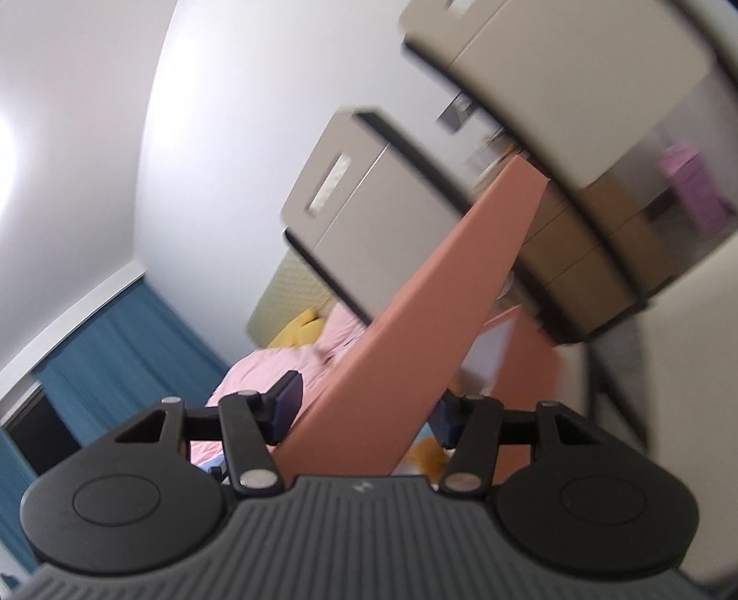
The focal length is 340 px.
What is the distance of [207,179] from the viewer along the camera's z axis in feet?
6.008

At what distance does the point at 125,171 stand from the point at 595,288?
112.99 inches

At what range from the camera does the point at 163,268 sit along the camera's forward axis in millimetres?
2668

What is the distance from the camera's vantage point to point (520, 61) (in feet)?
0.978

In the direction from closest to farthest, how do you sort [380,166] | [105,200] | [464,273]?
[464,273]
[380,166]
[105,200]

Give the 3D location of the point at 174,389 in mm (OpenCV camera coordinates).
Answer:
(-1712, 790, 2641)

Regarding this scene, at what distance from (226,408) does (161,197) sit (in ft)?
8.686

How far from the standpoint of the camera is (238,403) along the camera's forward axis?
9.2 centimetres

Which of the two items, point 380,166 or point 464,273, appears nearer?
point 464,273

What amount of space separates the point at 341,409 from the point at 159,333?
3.352 meters

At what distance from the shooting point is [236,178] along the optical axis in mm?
1725

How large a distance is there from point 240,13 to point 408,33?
1.443m

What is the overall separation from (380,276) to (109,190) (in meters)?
2.525

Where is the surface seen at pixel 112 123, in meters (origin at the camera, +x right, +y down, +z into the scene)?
(-1.635, -1.133, 1.549)

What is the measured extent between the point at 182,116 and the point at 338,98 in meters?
1.092

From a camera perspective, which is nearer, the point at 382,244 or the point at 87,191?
the point at 382,244

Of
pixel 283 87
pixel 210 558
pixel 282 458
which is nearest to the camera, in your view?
pixel 210 558

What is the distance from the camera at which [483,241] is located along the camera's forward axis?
153 millimetres

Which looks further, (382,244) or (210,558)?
(382,244)

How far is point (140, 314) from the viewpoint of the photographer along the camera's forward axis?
2.789 metres

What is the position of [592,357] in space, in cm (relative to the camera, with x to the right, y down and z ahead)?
(33.6, 8.7, 43.8)

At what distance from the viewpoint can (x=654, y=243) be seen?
678 millimetres

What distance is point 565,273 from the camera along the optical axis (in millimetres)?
837
